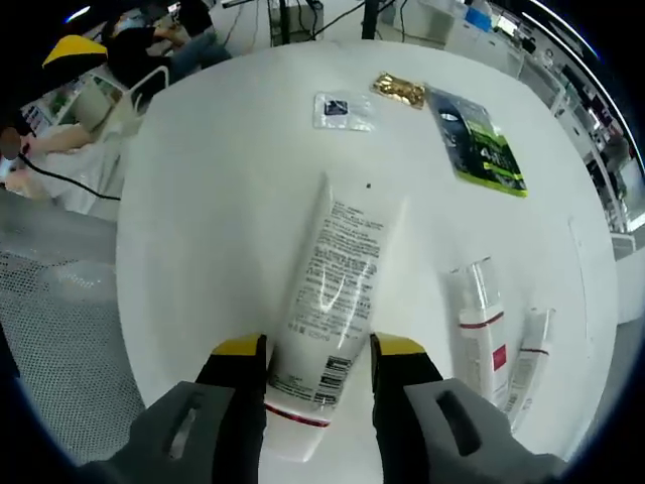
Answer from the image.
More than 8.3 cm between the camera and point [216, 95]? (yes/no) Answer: Yes
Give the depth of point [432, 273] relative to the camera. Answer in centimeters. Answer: Around 13.4 cm
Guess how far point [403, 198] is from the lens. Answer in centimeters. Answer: Around 15.1 cm
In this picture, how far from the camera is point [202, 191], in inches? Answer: Around 6.1 in
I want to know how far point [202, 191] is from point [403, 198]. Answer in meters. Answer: Around 0.161 m
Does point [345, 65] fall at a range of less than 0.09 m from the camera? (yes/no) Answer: No
